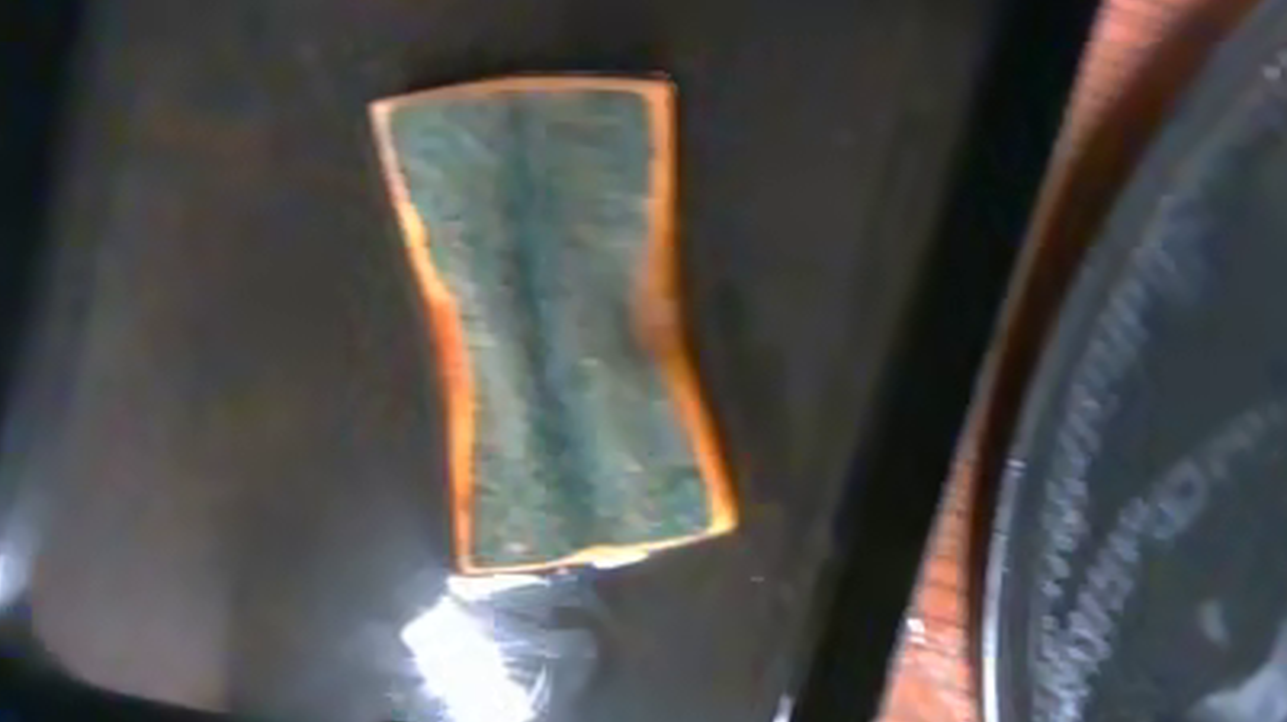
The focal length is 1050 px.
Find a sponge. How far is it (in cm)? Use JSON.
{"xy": [553, 319], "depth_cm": 19.0}
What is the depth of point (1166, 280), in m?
0.226
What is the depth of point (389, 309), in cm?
21.1
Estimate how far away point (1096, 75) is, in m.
0.223
